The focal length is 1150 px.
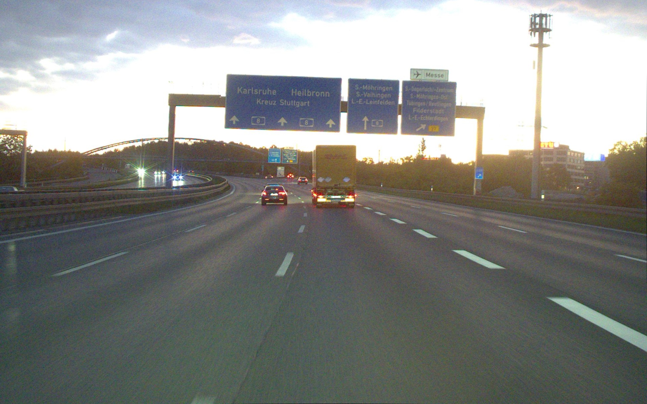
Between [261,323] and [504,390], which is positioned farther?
[261,323]

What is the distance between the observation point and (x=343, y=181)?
234 ft

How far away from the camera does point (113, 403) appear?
26.4 feet

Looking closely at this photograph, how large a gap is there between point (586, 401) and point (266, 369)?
2655 millimetres

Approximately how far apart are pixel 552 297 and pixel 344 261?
777 cm

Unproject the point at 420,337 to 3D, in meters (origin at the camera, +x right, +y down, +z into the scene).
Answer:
(0.99, 1.40, 11.59)

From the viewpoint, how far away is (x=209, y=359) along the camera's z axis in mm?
10191

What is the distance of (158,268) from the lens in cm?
2098

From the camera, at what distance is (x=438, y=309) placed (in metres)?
14.2

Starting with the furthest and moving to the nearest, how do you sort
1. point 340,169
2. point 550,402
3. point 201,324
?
point 340,169
point 201,324
point 550,402

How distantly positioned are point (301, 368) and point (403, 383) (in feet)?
3.51

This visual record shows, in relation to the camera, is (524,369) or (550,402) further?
(524,369)

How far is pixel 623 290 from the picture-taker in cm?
1703

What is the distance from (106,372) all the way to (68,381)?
514 millimetres

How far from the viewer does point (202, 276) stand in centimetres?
1919

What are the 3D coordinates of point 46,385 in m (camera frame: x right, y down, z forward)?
(-2.09, 1.42, 8.80)

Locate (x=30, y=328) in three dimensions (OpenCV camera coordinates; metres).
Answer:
(-3.08, 1.37, 12.21)

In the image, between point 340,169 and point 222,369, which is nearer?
point 222,369

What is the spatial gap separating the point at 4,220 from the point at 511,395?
29.2m

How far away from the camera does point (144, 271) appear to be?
1981 centimetres

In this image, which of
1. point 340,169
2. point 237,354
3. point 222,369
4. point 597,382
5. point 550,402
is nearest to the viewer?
point 550,402

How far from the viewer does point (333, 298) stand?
15.4 meters

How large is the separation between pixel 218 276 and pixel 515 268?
5704mm
